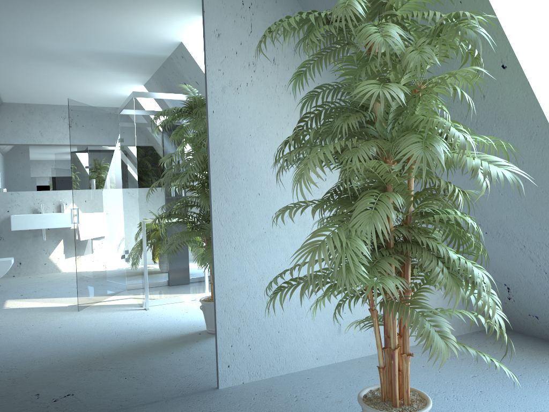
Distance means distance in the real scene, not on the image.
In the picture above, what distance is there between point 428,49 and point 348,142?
38 cm

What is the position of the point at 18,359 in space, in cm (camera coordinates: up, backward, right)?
(-72, -223, -120)

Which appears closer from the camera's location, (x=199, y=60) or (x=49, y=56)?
(x=49, y=56)

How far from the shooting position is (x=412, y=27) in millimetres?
1790

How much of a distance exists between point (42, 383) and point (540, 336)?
3.13 m

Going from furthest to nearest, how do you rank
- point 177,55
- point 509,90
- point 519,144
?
point 177,55
point 519,144
point 509,90

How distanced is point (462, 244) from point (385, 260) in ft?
1.21

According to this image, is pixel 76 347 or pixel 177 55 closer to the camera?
pixel 76 347

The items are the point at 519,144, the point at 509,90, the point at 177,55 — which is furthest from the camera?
the point at 177,55

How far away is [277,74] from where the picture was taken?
2791 millimetres

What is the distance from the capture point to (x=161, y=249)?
2.52 metres

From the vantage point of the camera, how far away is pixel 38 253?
7.43 feet

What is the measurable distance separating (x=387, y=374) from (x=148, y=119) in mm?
1684

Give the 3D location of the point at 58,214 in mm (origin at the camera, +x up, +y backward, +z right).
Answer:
(-43, -2302, -1047)

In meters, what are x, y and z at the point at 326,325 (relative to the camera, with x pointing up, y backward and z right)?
(-0.74, -2.95, 0.32)

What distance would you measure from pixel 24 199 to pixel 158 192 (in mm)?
628

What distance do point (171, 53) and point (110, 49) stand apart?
1.02 feet

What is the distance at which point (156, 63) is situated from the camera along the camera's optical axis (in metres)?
2.50

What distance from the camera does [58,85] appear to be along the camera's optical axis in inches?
90.4

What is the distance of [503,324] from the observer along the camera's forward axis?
1.65 m

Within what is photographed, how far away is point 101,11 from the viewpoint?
238 centimetres

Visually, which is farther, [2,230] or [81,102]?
[81,102]

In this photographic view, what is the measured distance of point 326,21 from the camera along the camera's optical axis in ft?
5.93
